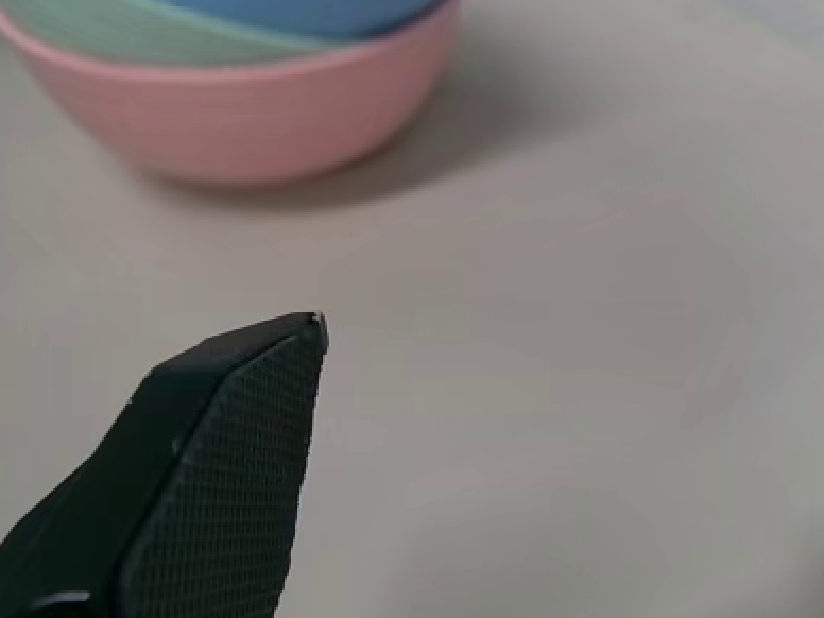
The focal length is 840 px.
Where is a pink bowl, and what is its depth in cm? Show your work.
Pixel: (292, 117)
Endpoints: (51, 96), (437, 82)
Size in pixels = sqrt((437 - 51)**2 + (96 - 82)**2) = 386 px
True size ~ 10.0 cm
Distance from the camera = focal length * true size / size in pixels = 840 * 10.0 / 386 = 21.8 cm
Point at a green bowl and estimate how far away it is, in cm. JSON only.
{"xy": [75, 9], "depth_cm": 18.8}
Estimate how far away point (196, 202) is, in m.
0.245
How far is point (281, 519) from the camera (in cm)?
8.5
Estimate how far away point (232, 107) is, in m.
0.201
